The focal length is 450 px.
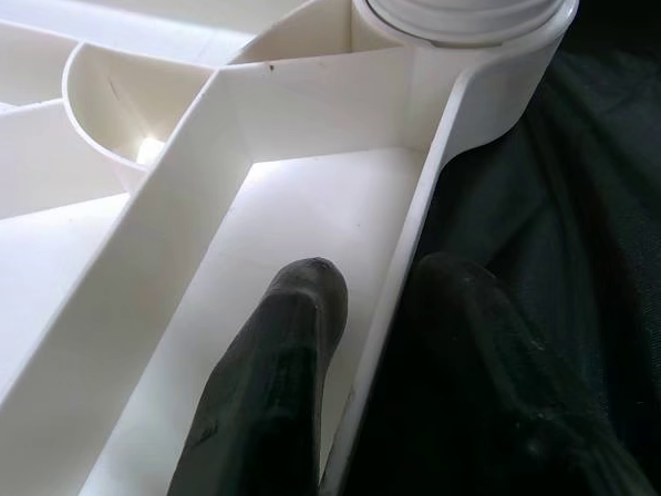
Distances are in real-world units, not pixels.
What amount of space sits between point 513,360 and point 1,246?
0.448 feet

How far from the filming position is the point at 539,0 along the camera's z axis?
0.294ft

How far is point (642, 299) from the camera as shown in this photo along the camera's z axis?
0.090 meters

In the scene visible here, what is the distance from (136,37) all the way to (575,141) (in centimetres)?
15.3

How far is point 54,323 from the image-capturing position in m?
0.084

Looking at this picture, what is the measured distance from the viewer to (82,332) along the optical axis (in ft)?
0.298

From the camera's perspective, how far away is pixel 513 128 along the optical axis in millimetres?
124

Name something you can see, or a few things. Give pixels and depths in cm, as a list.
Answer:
- corner socket (466, 10): 9.2 cm

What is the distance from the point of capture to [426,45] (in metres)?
0.099

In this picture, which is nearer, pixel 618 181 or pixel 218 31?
pixel 618 181

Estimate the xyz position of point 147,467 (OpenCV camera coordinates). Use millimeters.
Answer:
(-40, 48, 99)

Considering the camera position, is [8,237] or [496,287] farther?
[8,237]

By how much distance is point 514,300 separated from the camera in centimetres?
8.0

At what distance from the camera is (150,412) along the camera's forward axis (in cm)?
10.8

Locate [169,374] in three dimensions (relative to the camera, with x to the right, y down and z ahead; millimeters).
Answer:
(-39, 31, 112)

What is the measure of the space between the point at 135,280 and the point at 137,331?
13mm

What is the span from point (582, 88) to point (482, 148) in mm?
36

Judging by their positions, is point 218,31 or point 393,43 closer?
point 393,43
